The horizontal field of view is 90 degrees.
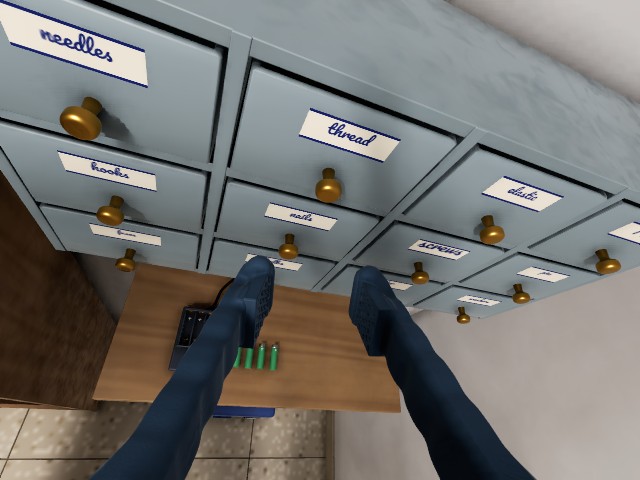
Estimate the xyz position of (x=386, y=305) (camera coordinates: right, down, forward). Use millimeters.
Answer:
(30, 29, 142)

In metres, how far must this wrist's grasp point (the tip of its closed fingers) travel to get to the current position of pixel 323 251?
0.15

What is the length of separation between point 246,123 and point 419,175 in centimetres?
12.2

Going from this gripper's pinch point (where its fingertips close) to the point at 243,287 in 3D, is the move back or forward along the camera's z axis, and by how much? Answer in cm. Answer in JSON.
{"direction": "back", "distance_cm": 3.2}

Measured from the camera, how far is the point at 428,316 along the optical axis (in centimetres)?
98.8

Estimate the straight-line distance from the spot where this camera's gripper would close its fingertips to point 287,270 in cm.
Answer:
19.7

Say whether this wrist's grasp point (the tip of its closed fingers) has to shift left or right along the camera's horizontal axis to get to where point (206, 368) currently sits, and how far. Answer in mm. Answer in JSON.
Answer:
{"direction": "left", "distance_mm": 30}

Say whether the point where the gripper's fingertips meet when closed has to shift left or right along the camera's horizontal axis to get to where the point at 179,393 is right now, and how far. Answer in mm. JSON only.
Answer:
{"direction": "left", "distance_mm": 34}

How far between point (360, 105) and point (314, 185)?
0.239 feet

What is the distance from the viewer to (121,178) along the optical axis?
23.5 cm

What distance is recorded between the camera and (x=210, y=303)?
0.67 m

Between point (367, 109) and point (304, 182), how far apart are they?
0.241 ft

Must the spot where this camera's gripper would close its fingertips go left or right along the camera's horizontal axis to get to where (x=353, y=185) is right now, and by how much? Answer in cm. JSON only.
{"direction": "right", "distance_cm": 2.9}

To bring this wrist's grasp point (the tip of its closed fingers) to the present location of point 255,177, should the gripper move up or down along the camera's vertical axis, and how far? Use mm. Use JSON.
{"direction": "up", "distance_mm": 73}

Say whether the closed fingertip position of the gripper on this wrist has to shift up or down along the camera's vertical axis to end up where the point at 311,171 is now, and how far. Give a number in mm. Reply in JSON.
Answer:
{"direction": "up", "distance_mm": 75}

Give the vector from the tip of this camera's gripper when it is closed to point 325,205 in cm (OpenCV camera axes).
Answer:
(0.9, -5.5, 8.7)

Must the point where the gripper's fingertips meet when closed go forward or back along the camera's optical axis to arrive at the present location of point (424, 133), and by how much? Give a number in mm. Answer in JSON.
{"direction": "forward", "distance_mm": 19}

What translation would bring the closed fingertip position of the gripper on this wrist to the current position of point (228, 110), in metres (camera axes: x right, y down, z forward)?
(-0.049, -0.102, 0.010)

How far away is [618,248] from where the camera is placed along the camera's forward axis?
1.009 ft

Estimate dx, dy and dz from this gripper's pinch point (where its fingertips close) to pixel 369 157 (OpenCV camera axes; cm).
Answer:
(3.7, -8.2, 3.6)
